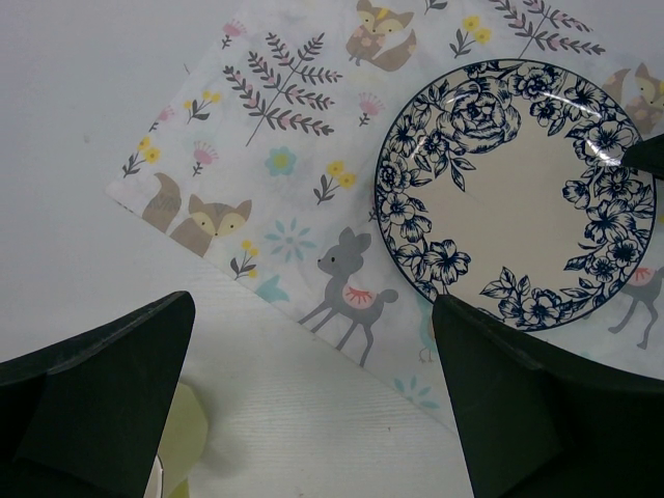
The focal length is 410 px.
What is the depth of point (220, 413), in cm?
32.9
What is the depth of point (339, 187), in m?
0.337
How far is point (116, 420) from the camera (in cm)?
9.7
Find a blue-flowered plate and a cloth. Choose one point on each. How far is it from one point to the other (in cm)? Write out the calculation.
Blue-flowered plate: at (510, 210), depth ≈ 32.5 cm
Cloth: at (252, 170), depth ≈ 34.3 cm
Offset across the image ≈ 21.4 cm
Depth offset = 34.3 - 32.5 = 1.8 cm
Straight-line distance = √(offset across the image² + depth offset²) = √(21.4² + 1.8²) = 21.5 cm
